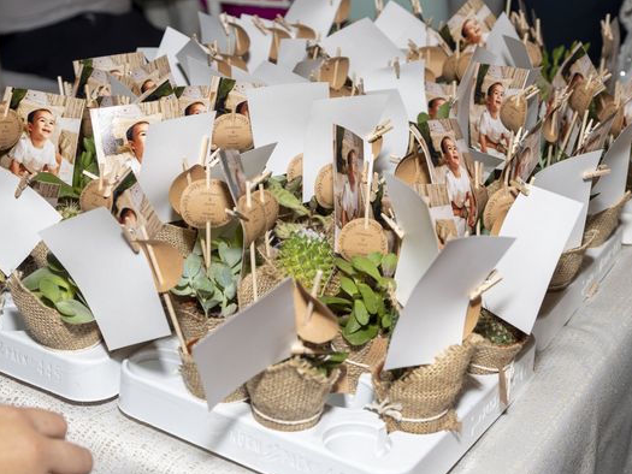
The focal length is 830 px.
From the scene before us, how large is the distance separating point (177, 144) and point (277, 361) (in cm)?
30

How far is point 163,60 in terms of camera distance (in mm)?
1242

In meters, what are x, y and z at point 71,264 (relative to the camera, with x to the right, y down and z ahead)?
(-0.23, 0.03, 0.77)

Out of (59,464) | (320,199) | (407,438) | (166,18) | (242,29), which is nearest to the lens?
(59,464)

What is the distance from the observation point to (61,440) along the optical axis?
63cm

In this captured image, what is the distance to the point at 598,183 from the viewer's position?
3.38 feet

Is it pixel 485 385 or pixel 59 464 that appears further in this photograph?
pixel 485 385

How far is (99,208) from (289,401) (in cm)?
24

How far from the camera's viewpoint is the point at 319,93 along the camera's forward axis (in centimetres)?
104

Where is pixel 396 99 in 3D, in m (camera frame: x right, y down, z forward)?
(0.10, -0.18, 1.07)

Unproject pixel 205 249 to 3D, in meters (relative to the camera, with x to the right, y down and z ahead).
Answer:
(-0.11, 0.01, 0.84)

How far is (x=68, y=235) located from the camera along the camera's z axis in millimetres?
759

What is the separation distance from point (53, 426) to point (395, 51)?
36.3 inches

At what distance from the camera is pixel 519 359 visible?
33.6 inches

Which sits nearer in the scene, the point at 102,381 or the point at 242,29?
the point at 102,381

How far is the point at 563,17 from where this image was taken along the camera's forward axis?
80.0 inches

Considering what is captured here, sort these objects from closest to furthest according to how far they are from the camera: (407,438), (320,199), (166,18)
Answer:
(407,438)
(320,199)
(166,18)

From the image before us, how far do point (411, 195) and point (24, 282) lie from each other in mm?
409

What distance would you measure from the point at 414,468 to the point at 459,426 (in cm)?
7

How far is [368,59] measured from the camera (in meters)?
1.37

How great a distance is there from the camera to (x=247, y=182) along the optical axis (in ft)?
2.68

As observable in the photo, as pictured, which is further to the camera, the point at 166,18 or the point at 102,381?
the point at 166,18

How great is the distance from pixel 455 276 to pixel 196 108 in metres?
0.48
